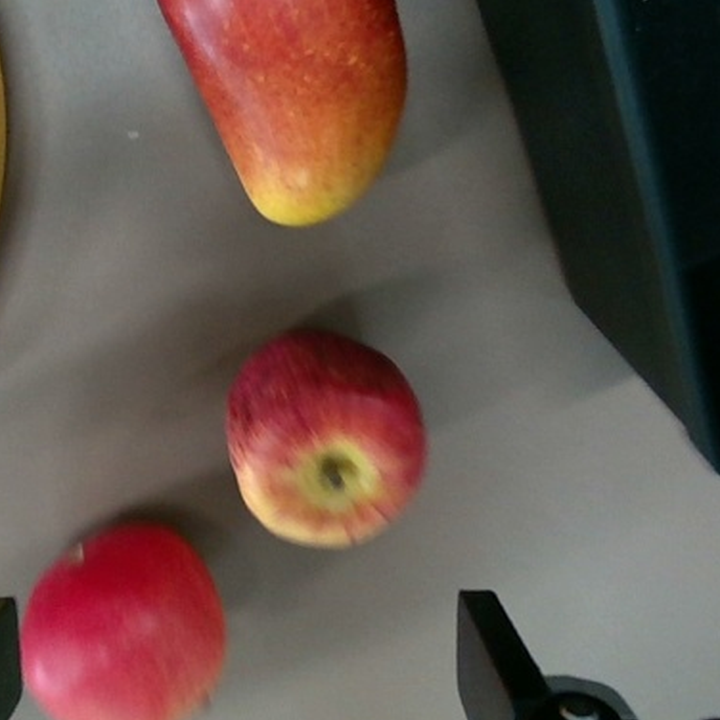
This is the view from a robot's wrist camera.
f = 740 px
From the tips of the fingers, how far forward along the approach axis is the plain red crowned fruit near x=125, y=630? 9.6 cm
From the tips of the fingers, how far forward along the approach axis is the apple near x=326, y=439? 7.7 cm
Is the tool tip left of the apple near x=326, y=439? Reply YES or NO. YES
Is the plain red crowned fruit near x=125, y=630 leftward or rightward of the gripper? left
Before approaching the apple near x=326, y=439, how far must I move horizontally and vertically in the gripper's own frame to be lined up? 2.2 cm to the right and 2.1 cm up
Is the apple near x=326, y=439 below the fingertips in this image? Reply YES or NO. NO
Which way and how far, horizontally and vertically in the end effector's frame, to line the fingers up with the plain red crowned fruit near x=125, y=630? 4.9 cm to the left and 5.4 cm down
